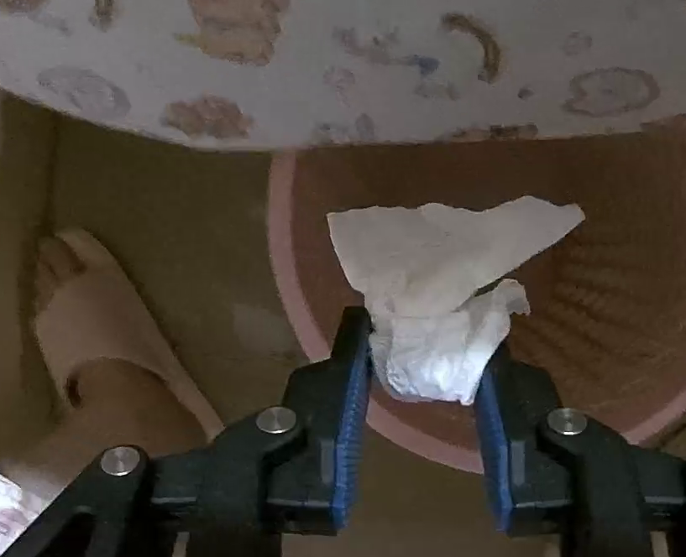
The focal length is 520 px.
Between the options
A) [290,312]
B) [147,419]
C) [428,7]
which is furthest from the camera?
[147,419]

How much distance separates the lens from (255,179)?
42.8cm

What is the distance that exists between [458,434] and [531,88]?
0.520ft

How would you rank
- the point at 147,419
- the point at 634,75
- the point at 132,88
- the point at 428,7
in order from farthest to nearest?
1. the point at 147,419
2. the point at 132,88
3. the point at 634,75
4. the point at 428,7

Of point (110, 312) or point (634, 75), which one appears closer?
point (634, 75)

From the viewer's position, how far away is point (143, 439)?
0.36 metres

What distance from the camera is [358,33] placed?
112 mm

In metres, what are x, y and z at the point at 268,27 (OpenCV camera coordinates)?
(-0.019, -0.058, 0.110)

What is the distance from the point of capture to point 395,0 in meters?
0.10

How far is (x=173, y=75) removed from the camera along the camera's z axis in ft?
0.45

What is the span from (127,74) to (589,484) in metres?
0.15

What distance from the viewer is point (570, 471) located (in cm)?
7.1

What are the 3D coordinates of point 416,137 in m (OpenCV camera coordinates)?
(0.026, -0.050, 0.177)

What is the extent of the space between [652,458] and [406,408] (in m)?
0.16

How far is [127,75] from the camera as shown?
13.6cm

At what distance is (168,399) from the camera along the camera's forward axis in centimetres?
40.6

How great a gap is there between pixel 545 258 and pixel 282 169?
0.900ft

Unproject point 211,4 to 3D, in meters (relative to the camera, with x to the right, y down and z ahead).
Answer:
(-0.031, -0.059, 0.100)

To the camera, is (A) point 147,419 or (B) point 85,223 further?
(B) point 85,223

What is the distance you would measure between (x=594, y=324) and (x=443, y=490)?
8.84 inches

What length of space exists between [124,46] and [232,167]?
1.026 ft

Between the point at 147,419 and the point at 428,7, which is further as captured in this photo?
the point at 147,419

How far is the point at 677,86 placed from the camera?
0.12m
